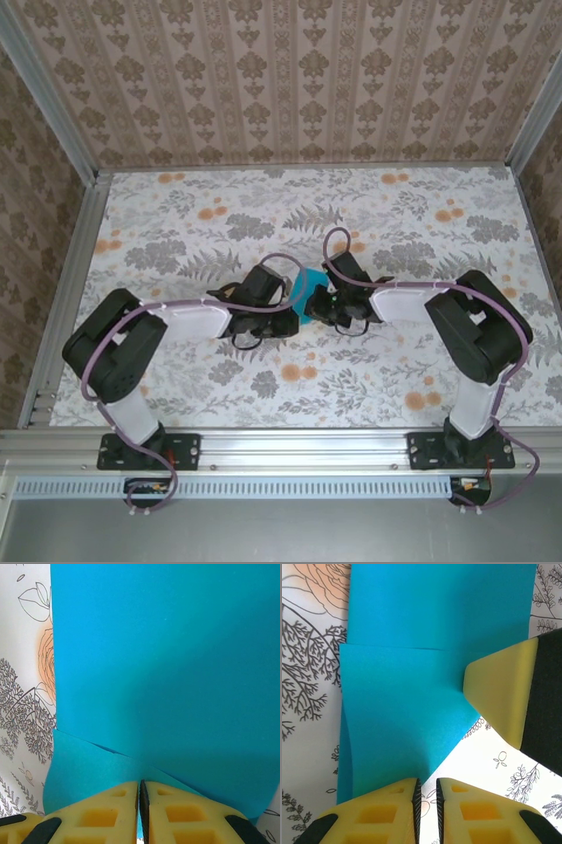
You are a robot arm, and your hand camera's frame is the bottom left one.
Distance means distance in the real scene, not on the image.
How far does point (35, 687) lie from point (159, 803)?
0.091 metres

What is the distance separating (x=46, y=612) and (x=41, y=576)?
0.049 feet

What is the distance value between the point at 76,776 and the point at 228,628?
0.100 m

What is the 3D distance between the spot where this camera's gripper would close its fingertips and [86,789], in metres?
0.037

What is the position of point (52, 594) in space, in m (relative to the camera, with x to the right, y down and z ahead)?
(-0.038, -0.048, 0.098)

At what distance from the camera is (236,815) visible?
2.46 inches

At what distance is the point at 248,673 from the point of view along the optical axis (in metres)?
0.060

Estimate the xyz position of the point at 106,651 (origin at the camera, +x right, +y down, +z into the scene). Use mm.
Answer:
(-13, -20, 87)

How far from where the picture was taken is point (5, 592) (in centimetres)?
11.9

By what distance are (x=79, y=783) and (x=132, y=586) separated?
9.5 cm

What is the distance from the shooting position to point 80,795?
0.391 feet

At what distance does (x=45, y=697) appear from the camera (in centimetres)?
12.0

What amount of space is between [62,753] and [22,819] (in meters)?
0.044

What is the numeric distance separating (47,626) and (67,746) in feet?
0.195

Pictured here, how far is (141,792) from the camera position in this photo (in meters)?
0.085

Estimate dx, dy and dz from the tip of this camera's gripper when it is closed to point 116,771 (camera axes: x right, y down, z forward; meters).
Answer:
(-0.012, -0.006, 0.006)

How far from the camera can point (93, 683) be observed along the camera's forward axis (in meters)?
0.095

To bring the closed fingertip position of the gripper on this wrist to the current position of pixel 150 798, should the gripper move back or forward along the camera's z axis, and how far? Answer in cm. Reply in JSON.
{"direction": "back", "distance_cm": 2.0}

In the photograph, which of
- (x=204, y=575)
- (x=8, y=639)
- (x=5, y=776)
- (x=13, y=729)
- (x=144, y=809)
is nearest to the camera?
(x=204, y=575)

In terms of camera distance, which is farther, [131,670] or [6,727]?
[6,727]

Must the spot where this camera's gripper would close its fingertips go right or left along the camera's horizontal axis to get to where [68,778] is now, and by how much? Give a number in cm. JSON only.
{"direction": "left", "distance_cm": 4.0}

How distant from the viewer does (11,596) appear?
0.384 ft

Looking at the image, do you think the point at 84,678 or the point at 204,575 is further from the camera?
the point at 84,678

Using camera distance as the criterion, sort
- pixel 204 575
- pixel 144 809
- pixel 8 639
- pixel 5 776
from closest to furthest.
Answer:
1. pixel 204 575
2. pixel 144 809
3. pixel 8 639
4. pixel 5 776

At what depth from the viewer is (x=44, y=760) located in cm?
13.7

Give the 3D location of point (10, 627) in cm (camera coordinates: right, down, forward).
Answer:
(-7.2, -4.2, 12.4)

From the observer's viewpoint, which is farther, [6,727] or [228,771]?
[6,727]
